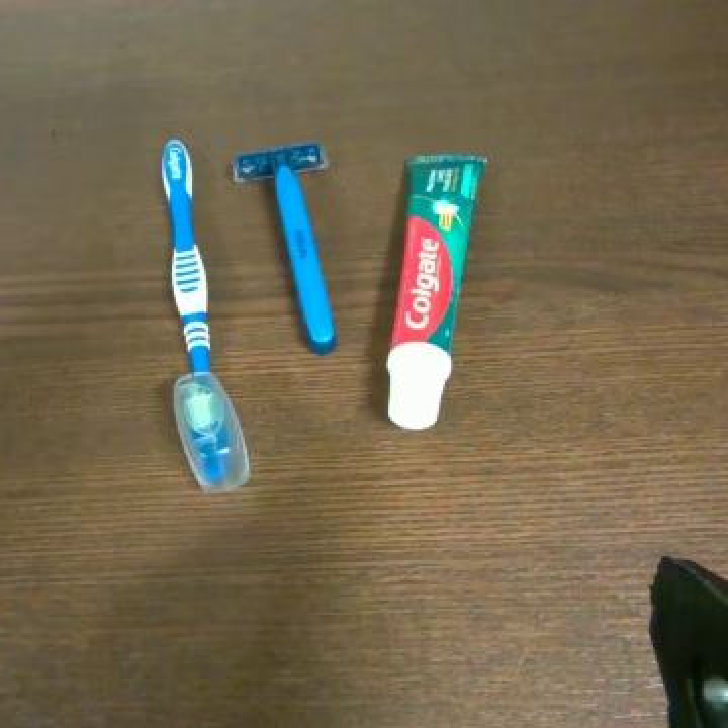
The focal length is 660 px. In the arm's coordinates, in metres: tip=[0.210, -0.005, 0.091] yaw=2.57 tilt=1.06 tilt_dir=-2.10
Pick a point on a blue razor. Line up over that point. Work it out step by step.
Blue razor: at (298, 233)
Spot straight below the gripper: (325, 712)
Error right in the image: about -0.008 m
Error up in the image: about 0.172 m
Image right, in the arm's axes = (cos(yaw), sin(yaw)) = (cos(2.57), sin(2.57)) = (-0.841, 0.541)
Image up, in the arm's axes = (-sin(yaw), cos(yaw)) = (-0.541, -0.841)
Move = error right * image right + error up * image up = -0.008 * (-0.841, 0.541) + 0.172 * (-0.541, -0.841) = (-0.086, -0.149) m
Goal = tip + move = (0.210, -0.005) + (-0.086, -0.149) = (0.124, -0.154) m
Distance to move = sqrt((-0.086)^2 + (-0.149)^2) = 0.172 m
Lined up before the move (within 0.02 m)? 0.172 >= 0.02, so no
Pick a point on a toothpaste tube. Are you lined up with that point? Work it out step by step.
Toothpaste tube: at (427, 286)
Spot straight below the gripper: (325, 712)
Error right in the image: about 0.039 m
Error up in the image: about 0.135 m
Image right, in the arm's axes = (cos(yaw), sin(yaw)) = (cos(2.57), sin(2.57)) = (-0.841, 0.541)
Image up, in the arm's axes = (-sin(yaw), cos(yaw)) = (-0.541, -0.841)
Move = error right * image right + error up * image up = 0.039 * (-0.841, 0.541) + 0.135 * (-0.541, -0.841) = (-0.106, -0.092) m
Goal = tip + move = (0.210, -0.005) + (-0.106, -0.092) = (0.104, -0.097) m
Distance to move = sqrt((-0.106)^2 + (-0.092)^2) = 0.140 m
Lined up (within 0.02 m)? 0.140 >= 0.02, so no
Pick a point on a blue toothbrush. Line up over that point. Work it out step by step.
Blue toothbrush: at (197, 304)
Spot straight below the gripper: (325, 712)
Error right in the image: about -0.047 m
Error up in the image: about 0.140 m
Image right, in the arm's axes = (cos(yaw), sin(yaw)) = (cos(2.57), sin(2.57)) = (-0.841, 0.541)
Image up, in the arm's axes = (-sin(yaw), cos(yaw)) = (-0.541, -0.841)
Move = error right * image right + error up * image up = -0.047 * (-0.841, 0.541) + 0.140 * (-0.541, -0.841) = (-0.036, -0.143) m
Goal = tip + move = (0.210, -0.005) + (-0.036, -0.143) = (0.174, -0.148) m
Distance to move = sqrt((-0.036)^2 + (-0.143)^2) = 0.147 m
Lined up before the move (within 0.02 m)? 0.147 >= 0.02, so no
